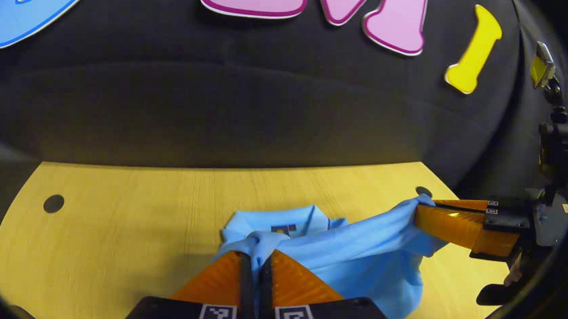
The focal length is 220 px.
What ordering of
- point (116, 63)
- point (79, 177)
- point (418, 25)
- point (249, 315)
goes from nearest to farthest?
point (249, 315) → point (116, 63) → point (418, 25) → point (79, 177)

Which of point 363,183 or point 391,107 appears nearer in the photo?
point 391,107

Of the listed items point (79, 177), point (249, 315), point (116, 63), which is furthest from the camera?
point (79, 177)

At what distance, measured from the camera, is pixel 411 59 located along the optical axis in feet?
0.947

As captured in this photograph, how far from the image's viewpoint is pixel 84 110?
20.3cm

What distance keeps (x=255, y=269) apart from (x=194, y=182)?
1.000 ft

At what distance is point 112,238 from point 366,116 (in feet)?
1.560

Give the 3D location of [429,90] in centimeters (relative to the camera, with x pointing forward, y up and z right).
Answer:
(35.7, 15.5, 30.4)

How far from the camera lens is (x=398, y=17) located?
0.734 feet

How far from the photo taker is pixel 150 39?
0.170m

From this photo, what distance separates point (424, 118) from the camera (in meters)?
0.423

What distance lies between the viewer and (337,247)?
0.527 ft

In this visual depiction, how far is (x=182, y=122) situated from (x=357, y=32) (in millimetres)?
280

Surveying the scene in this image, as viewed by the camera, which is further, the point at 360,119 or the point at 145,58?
the point at 360,119

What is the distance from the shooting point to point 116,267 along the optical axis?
0.638 feet

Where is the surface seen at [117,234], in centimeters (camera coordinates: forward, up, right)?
(24.0, -13.2, -24.3)

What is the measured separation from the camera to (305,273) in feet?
0.347

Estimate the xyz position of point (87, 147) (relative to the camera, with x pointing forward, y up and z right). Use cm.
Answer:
(26.3, 1.9, -33.4)

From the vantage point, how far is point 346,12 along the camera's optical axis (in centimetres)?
20.6

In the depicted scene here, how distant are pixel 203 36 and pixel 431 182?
2.095 feet

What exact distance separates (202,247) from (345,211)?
0.257 meters

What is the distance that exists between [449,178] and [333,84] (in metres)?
0.682

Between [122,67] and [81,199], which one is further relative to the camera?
[81,199]
